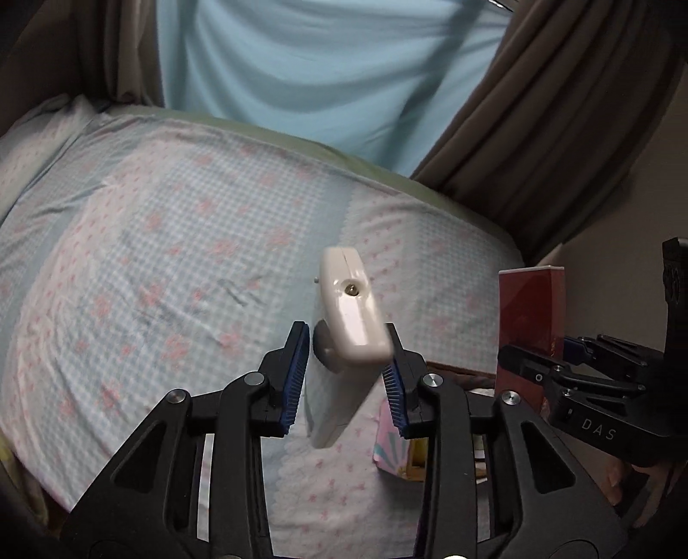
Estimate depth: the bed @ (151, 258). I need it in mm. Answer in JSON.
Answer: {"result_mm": 386}
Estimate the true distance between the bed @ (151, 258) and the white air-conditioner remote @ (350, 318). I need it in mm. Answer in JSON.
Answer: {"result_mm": 461}
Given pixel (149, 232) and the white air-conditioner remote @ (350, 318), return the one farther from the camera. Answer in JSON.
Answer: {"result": "pixel (149, 232)"}
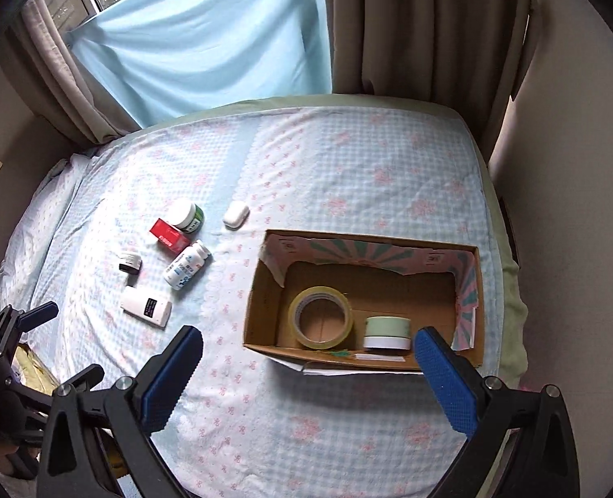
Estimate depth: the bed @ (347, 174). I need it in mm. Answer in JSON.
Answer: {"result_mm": 516}
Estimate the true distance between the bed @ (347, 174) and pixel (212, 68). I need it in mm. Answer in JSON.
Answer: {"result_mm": 818}
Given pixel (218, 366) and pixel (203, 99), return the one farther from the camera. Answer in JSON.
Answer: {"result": "pixel (203, 99)"}
